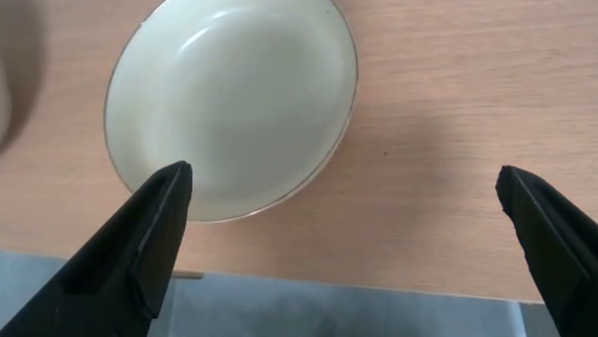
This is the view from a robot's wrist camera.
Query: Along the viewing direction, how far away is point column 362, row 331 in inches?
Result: 34.9 inches.
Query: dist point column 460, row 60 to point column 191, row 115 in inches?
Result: 6.5 inches.
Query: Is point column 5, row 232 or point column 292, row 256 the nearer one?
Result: Point column 292, row 256.
